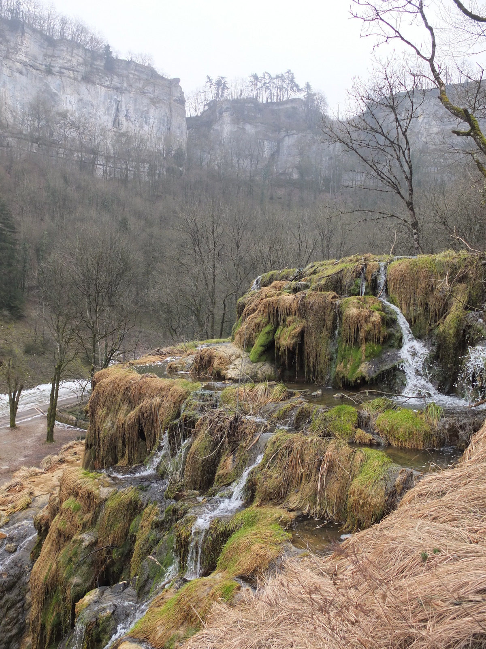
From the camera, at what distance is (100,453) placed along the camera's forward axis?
7.81 meters

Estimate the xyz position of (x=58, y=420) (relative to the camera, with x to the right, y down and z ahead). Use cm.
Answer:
(-886, 463, 1873)

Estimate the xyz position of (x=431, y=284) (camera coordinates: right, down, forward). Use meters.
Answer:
(3.63, -0.77, 7.50)

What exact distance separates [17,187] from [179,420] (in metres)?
40.7

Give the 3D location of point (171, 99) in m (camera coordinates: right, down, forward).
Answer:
(-13.10, -40.84, 70.94)

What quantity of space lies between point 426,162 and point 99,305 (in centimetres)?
3013

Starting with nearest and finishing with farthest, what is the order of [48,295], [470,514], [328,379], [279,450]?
[470,514], [279,450], [328,379], [48,295]

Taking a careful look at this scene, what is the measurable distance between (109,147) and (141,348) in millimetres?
35990

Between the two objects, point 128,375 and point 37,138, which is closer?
point 128,375

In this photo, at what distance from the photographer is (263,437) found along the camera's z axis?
5.22 m

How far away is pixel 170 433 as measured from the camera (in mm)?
6512

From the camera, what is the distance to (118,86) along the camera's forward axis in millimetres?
66375

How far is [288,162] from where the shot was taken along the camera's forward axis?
6744 cm

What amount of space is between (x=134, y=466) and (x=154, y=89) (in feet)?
258

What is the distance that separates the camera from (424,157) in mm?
35344

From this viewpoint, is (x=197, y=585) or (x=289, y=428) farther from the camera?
(x=289, y=428)

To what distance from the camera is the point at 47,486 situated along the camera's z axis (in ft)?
31.2

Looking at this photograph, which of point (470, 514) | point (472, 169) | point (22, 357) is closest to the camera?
point (470, 514)

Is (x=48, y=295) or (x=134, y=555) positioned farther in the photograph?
(x=48, y=295)

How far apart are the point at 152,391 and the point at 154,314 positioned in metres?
23.9

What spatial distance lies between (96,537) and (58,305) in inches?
799

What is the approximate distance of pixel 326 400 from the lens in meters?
6.80

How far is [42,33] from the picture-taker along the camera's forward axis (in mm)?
62250
